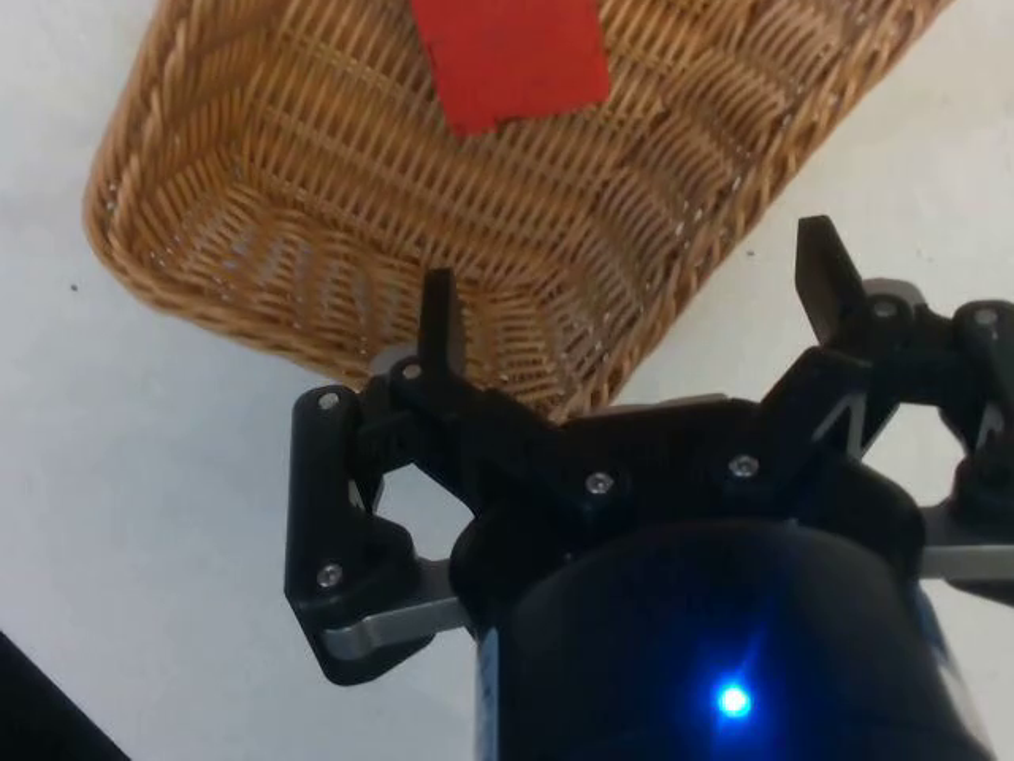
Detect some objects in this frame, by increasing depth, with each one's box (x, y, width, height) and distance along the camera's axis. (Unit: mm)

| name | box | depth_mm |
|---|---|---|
| red cloth | [412, 0, 198, 135] | 272 |
| brown wicker basket | [86, 0, 860, 419] | 353 |

